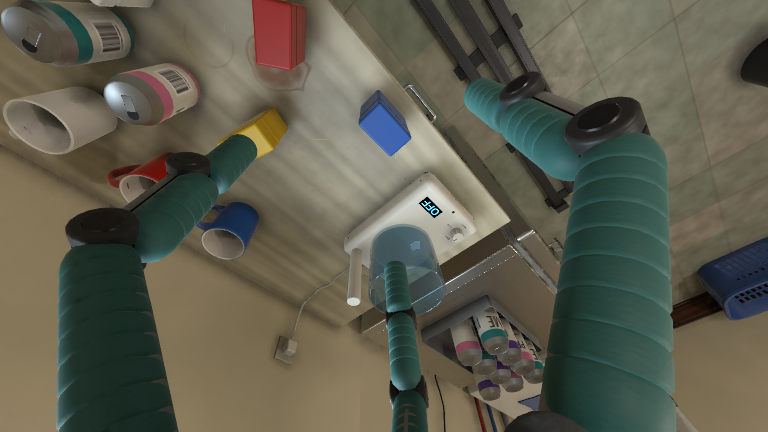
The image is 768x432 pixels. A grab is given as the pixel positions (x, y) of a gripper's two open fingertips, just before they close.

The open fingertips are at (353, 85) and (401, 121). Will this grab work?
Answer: No

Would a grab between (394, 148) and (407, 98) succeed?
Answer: No

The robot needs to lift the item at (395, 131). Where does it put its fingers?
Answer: [[364, 143], [404, 102]]

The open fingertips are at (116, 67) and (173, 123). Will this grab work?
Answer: Yes

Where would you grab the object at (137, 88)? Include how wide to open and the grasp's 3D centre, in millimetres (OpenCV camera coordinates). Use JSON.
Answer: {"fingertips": [[121, 62], [169, 127]], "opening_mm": 87, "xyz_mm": [-323, -162, 384]}

